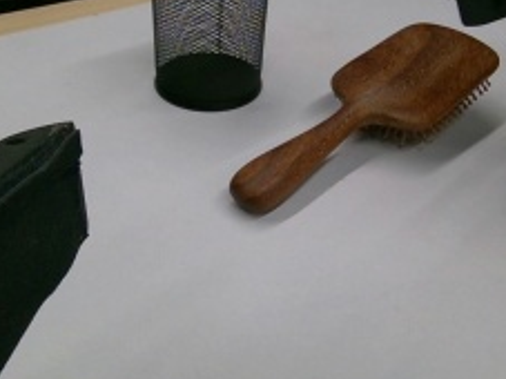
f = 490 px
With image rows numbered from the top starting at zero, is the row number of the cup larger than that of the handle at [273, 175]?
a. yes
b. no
b.
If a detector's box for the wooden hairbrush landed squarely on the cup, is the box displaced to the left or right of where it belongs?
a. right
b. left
b.
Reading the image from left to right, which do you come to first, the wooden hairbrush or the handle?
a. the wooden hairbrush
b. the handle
b.
